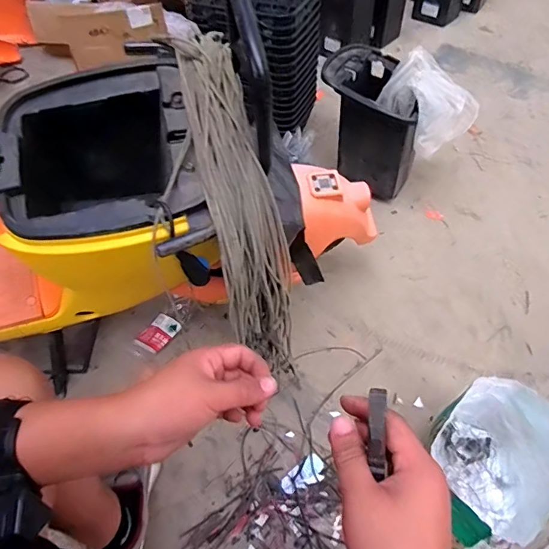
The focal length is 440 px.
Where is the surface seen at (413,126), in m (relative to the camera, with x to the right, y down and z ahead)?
(0.353, -0.378, 1.133)

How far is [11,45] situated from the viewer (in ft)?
6.262

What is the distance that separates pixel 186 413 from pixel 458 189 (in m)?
1.297

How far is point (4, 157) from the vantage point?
576mm

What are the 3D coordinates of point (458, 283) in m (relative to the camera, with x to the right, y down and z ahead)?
(0.477, 0.023, 1.154)

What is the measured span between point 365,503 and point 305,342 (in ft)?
2.605

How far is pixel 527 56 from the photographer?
1.939 metres

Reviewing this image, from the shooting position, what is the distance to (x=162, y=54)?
64.1cm

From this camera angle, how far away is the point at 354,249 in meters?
1.215

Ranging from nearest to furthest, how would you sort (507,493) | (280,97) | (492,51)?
(507,493), (280,97), (492,51)

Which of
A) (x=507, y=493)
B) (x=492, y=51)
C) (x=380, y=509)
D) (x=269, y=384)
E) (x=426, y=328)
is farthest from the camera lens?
(x=492, y=51)

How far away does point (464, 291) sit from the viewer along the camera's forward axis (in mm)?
1139

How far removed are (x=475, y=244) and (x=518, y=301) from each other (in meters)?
0.202

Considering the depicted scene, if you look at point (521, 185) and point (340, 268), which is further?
point (521, 185)

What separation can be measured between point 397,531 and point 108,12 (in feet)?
5.472

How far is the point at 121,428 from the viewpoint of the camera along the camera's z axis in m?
0.333

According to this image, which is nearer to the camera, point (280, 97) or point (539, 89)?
point (280, 97)

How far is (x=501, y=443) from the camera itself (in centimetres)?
86.9

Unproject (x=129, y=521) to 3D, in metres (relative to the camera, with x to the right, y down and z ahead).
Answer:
(-0.243, 0.414, 0.746)

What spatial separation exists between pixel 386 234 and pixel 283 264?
689 mm

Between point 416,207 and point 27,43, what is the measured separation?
1.821 metres

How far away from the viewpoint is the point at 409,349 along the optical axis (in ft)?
3.442
